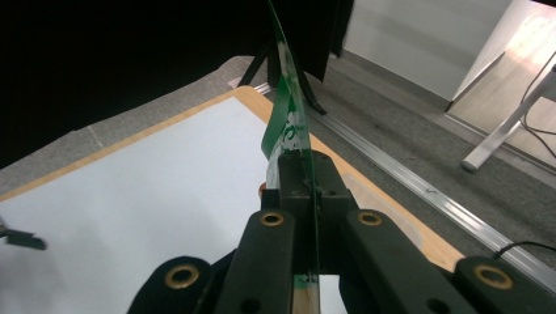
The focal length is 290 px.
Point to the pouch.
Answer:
(289, 118)

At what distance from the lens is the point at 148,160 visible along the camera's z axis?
1.627 ft

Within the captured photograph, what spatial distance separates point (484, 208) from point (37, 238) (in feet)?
4.850

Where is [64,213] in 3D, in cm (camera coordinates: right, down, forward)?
(-32.0, 8.6, 42.5)

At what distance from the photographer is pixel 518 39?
2191 millimetres

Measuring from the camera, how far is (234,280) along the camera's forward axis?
0.052m

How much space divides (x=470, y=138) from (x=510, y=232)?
53.2cm

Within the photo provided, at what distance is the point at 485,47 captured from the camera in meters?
1.364

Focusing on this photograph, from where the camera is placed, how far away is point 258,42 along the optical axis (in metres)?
1.565

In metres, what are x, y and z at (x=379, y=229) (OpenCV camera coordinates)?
(0.024, 0.017, 0.067)

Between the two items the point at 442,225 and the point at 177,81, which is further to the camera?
the point at 177,81

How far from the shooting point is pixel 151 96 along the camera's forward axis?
132.5 cm

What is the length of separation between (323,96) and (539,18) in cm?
225.1

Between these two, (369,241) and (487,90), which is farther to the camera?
(487,90)

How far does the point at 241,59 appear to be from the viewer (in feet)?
6.214

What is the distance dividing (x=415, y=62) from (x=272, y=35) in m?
0.821

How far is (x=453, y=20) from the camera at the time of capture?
135.7 centimetres

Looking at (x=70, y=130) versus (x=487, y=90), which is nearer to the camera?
(x=70, y=130)
